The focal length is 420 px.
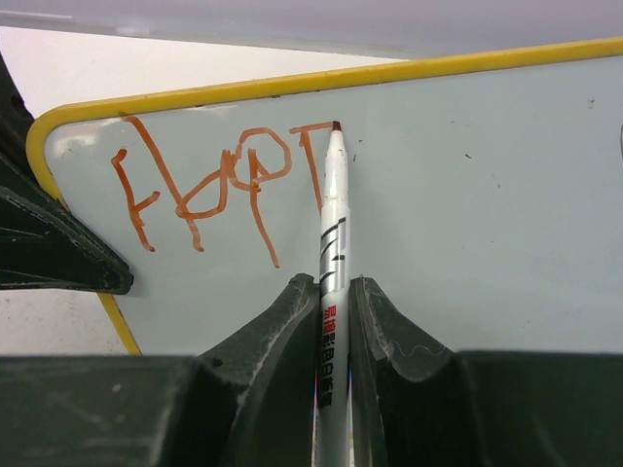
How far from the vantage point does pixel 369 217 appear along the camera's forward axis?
0.173 m

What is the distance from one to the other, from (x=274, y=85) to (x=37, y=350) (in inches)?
11.96

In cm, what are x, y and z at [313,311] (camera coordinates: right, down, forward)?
(0.1, 2.1, 11.3)

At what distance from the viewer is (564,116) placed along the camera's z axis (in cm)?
15.2

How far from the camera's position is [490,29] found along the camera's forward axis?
0.480m

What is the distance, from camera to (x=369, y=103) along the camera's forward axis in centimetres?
15.0

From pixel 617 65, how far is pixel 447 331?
0.134m

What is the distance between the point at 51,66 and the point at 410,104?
56.4cm

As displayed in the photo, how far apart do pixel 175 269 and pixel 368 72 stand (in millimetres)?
113

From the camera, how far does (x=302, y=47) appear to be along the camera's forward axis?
554 mm

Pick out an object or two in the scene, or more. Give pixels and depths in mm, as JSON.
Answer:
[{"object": "white marker", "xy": [333, 224], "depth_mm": 140}, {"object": "fresh stroke", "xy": [215, 180], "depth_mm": 165}]

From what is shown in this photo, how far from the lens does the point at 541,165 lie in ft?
0.532

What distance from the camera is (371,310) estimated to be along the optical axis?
104 millimetres

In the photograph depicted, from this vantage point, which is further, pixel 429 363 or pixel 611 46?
pixel 611 46

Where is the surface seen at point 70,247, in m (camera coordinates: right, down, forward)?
(-0.094, 0.006, 0.172)

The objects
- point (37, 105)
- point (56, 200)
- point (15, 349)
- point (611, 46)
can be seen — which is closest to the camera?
point (611, 46)

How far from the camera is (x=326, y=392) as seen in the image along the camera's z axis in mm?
115
